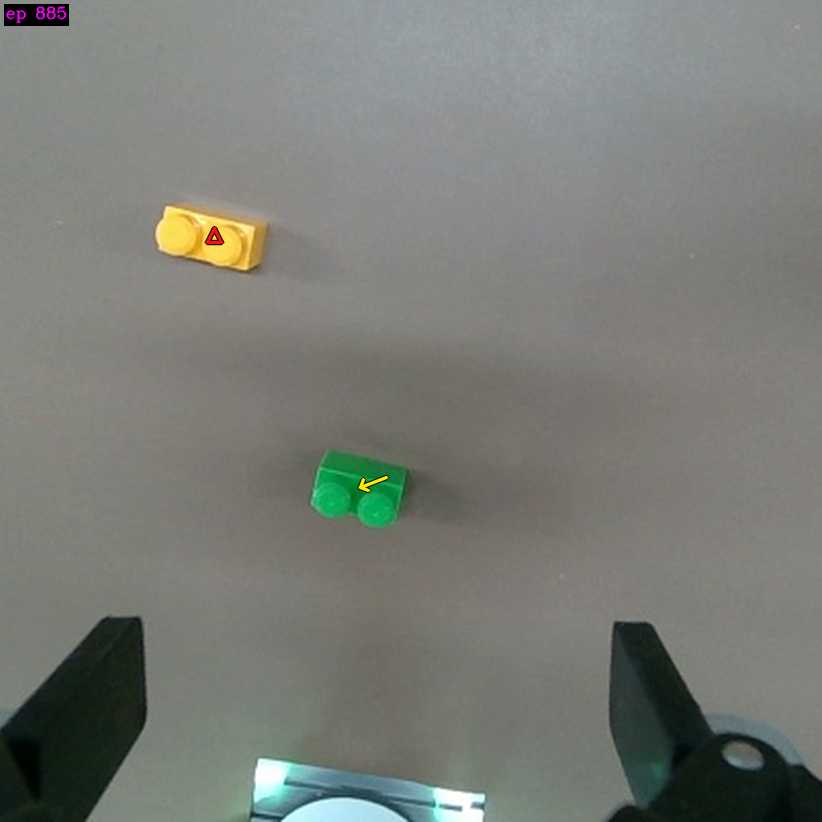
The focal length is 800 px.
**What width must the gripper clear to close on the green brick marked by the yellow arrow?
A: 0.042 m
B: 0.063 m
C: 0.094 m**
A

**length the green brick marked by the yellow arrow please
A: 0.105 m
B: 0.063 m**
B

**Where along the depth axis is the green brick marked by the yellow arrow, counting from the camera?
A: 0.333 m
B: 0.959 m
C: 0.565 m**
C

